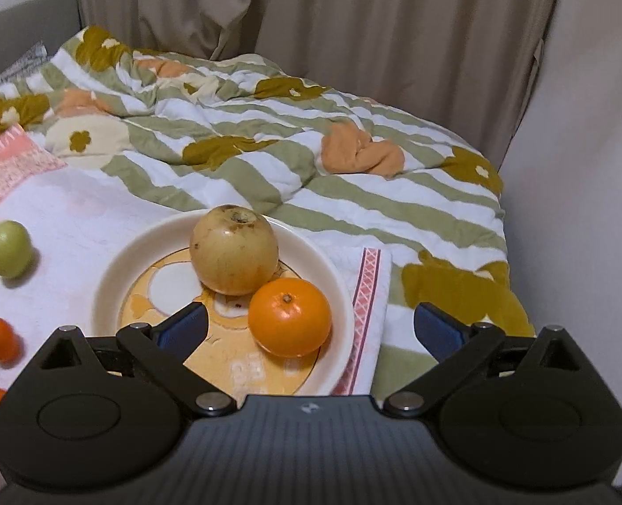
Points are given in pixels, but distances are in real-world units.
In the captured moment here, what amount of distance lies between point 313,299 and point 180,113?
2.537ft

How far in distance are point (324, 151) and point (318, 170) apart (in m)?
0.048

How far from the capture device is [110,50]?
0.822 metres

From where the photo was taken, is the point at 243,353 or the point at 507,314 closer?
the point at 243,353

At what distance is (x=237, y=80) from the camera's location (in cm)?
96.3

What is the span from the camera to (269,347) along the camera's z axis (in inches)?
8.59

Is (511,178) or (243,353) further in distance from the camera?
(511,178)

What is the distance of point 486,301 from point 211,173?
1.758ft

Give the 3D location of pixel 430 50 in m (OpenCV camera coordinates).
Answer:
(0.449, -0.741, 1.002)

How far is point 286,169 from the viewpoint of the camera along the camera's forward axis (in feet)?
2.214

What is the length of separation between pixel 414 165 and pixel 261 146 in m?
0.388

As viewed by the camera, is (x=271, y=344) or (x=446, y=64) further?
(x=446, y=64)

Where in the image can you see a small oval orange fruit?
[1, 339]

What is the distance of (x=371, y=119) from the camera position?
966mm

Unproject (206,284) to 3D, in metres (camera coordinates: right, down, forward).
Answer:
(-0.082, 0.026, 0.251)

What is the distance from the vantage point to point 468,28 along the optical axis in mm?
900

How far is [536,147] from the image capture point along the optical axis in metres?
0.820

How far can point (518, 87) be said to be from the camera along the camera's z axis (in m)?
0.887
